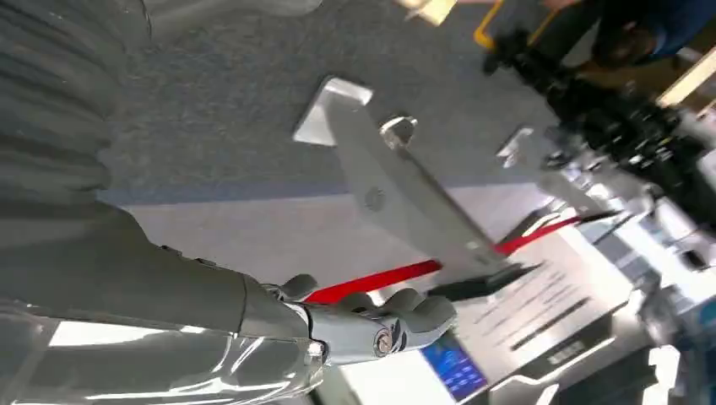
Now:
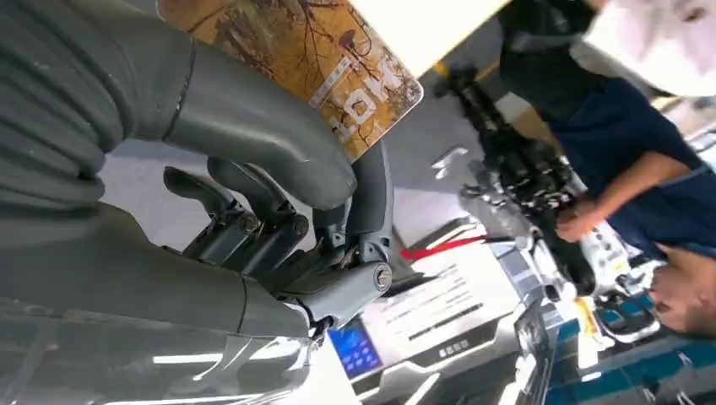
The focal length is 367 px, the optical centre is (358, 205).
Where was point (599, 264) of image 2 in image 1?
out of view
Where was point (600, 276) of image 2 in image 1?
out of view
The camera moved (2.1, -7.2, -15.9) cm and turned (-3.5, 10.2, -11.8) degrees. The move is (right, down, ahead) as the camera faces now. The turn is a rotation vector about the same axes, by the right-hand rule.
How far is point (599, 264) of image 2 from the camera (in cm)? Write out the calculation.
Match in image 1: out of view, so can't triangulate
Depth by eye ≈ 171.7 cm
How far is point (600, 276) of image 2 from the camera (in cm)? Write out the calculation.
Match in image 1: out of view, so can't triangulate
Depth by eye ≈ 171.4 cm
